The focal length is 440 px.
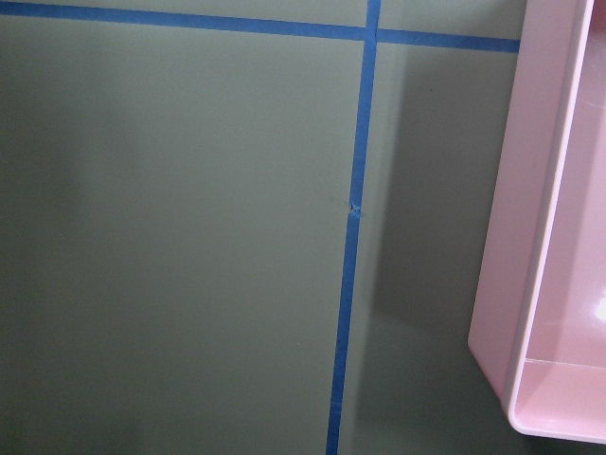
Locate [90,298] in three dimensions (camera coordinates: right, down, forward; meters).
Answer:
(-0.178, 0.057, 0.367)

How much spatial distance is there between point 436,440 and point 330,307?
0.148 meters

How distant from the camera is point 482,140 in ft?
1.126

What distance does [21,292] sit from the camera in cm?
36.8

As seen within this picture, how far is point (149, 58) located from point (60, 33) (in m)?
0.072

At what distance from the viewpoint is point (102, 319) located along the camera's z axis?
1.212 feet

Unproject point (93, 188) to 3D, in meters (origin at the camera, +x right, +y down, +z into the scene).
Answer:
(-0.169, -0.034, 0.355)

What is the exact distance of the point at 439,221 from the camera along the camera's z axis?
35.2 cm

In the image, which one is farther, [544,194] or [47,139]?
[47,139]

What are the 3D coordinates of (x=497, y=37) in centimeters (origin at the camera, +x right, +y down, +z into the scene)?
(14.7, -14.6, 33.3)

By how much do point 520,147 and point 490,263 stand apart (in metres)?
0.088

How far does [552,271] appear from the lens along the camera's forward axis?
35.2 centimetres

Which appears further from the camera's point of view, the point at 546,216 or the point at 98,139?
the point at 98,139

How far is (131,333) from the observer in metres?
0.370

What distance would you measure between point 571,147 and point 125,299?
0.376m

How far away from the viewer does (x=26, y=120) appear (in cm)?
34.9

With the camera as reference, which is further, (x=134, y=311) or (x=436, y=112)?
(x=134, y=311)

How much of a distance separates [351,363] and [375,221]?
121 mm

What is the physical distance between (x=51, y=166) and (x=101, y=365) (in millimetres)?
171

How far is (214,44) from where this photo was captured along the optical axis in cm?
33.8

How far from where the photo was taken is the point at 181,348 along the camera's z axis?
0.371m
